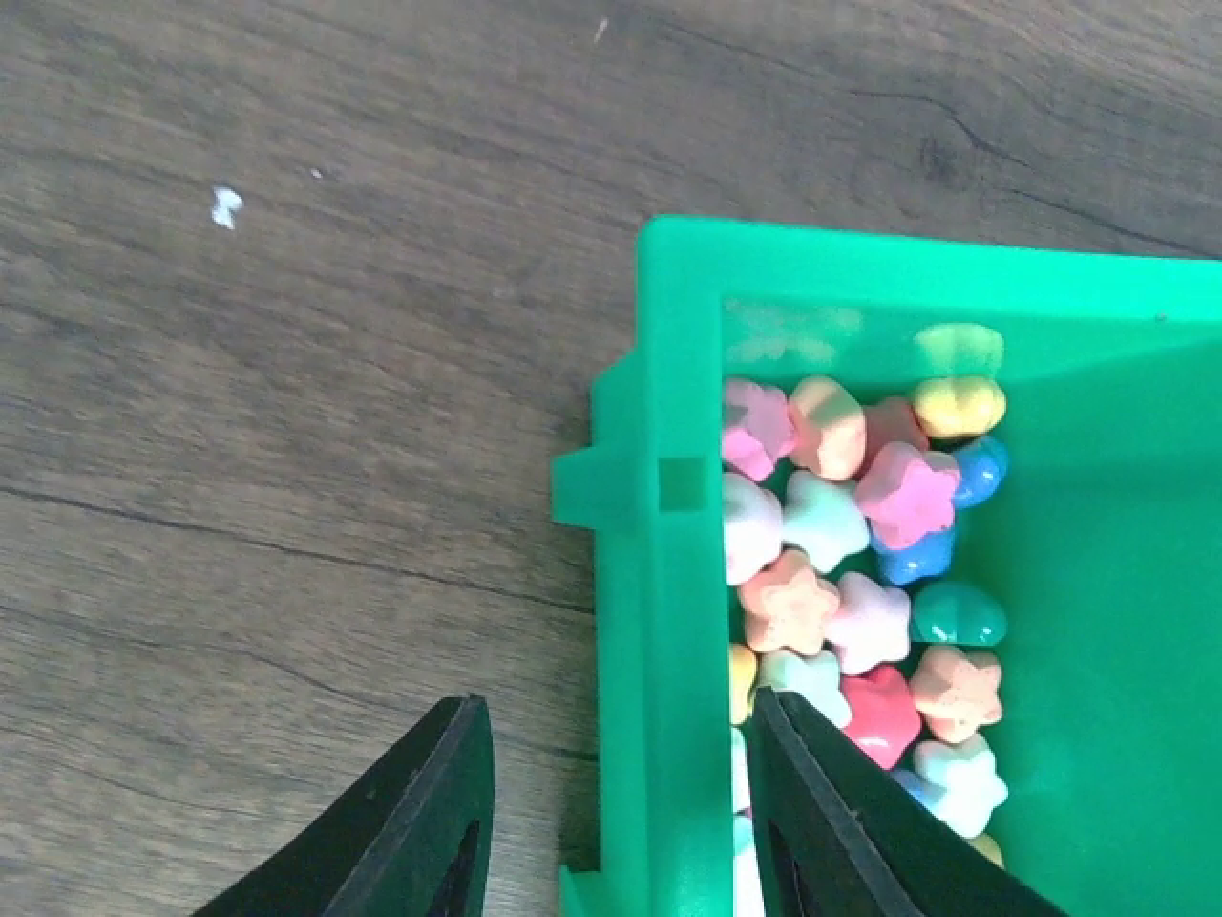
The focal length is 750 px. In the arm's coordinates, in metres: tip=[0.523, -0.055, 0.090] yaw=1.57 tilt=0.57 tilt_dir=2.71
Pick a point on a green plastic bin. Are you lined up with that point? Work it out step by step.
Green plastic bin: pixel (1096, 543)
Spot straight below the gripper: (623, 737)
Offset right in the image ≈ 0.114 m
Offset up in the image ≈ 0.022 m
Image right, in the arm's axes = (cos(yaw), sin(yaw)) = (cos(1.57), sin(1.57)) = (0.001, 1.000)
Image up, in the arm's axes = (-sin(yaw), cos(yaw)) = (-1.000, 0.001)
Move = offset right * image right + offset up * image up = 0.114 * (0.001, 1.000) + 0.022 * (-1.000, 0.001) = (-0.022, 0.114) m
Target = tip + move = (0.523, -0.055) + (-0.022, 0.114) = (0.501, 0.059) m
Distance to move = sqrt((-0.022)^2 + 0.114^2) = 0.116 m
Lined up (within 0.02 m)? 0.116 >= 0.02, so no
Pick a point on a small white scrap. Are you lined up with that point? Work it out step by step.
Small white scrap: pixel (231, 201)
Spot straight below the gripper: (623, 737)
Offset right in the image ≈ -0.064 m
Offset up in the image ≈ 0.096 m
Image right, in the arm's axes = (cos(yaw), sin(yaw)) = (cos(1.57), sin(1.57)) = (0.001, 1.000)
Image up, in the arm's axes = (-sin(yaw), cos(yaw)) = (-1.000, 0.001)
Move = offset right * image right + offset up * image up = -0.064 * (0.001, 1.000) + 0.096 * (-1.000, 0.001) = (-0.096, -0.064) m
Target = tip + move = (0.523, -0.055) + (-0.096, -0.064) = (0.427, -0.119) m
Distance to move = sqrt((-0.096)^2 + (-0.064)^2) = 0.115 m
Lined up (within 0.02 m)? 0.115 >= 0.02, so no
